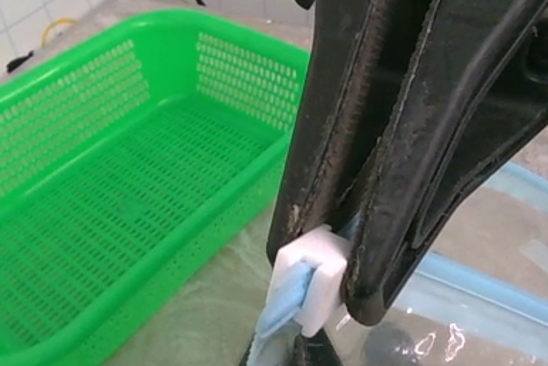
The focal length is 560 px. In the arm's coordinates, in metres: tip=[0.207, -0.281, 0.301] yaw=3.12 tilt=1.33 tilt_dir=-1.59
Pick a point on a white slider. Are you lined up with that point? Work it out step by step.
White slider: pixel (316, 285)
Going straight down, the gripper lands at: (290, 347)
Offset right in the picture ≈ 0.004 m
Offset up in the picture ≈ -0.004 m
Picture right, in the arm's axes = (cos(yaw), sin(yaw)) = (cos(3.12), sin(3.12)) = (-1.000, 0.022)
Picture up, in the arm's axes = (-sin(yaw), cos(yaw)) = (-0.022, -1.000)
Move = offset right * picture right + offset up * picture up = 0.004 * (-1.000, 0.022) + (-0.004) * (-0.022, -1.000) = (-0.004, 0.004) m
New position = tip + move = (0.207, -0.281) + (-0.004, 0.004) = (0.203, -0.277) m
Distance to move = sqrt((-0.004)^2 + 0.004^2) = 0.006 m
Lined up (within 0.02 m)? 0.006 < 0.02, so yes
